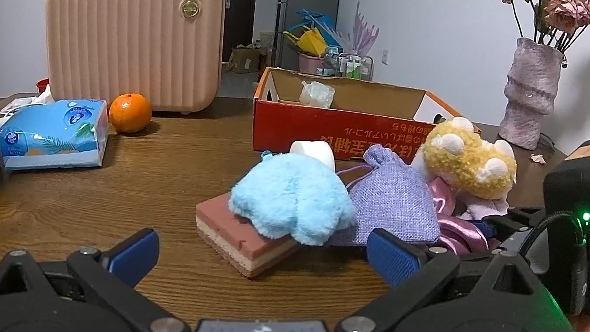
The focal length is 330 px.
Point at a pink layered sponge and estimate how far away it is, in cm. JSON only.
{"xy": [231, 239], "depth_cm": 23.2}
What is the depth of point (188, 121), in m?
0.510
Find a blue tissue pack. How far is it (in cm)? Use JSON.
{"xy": [52, 134], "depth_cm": 31.9}
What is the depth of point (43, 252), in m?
0.222
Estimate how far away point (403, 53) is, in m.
1.619
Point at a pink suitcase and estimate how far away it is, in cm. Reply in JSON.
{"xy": [135, 42], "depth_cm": 45.7}
